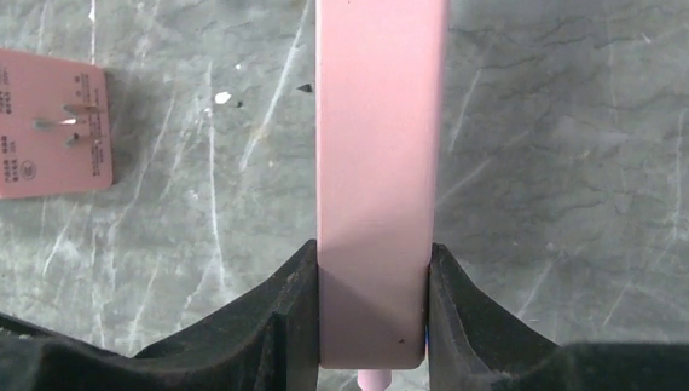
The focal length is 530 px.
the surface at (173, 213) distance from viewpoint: 10 inches
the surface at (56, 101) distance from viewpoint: 10 inches
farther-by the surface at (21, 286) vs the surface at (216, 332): 9 inches
